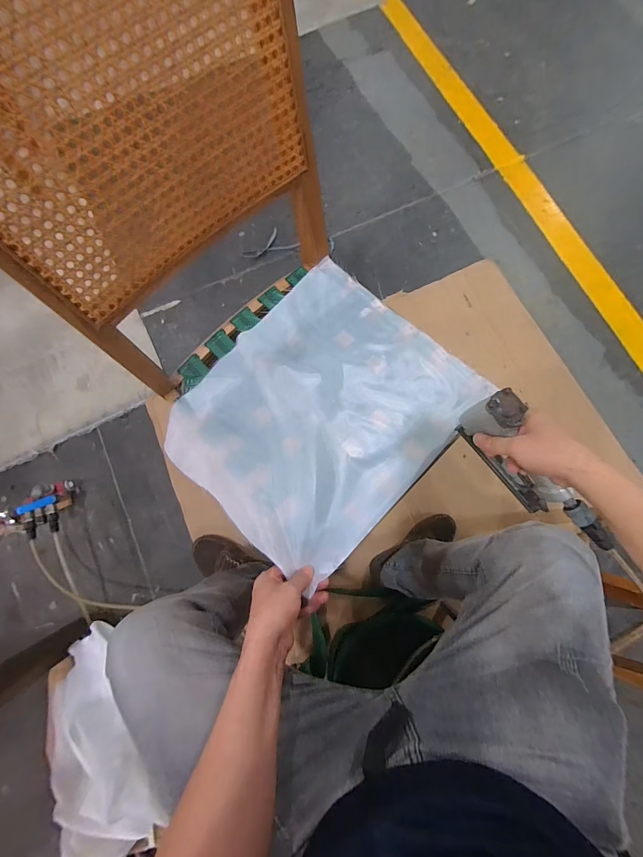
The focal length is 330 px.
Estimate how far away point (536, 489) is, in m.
0.46
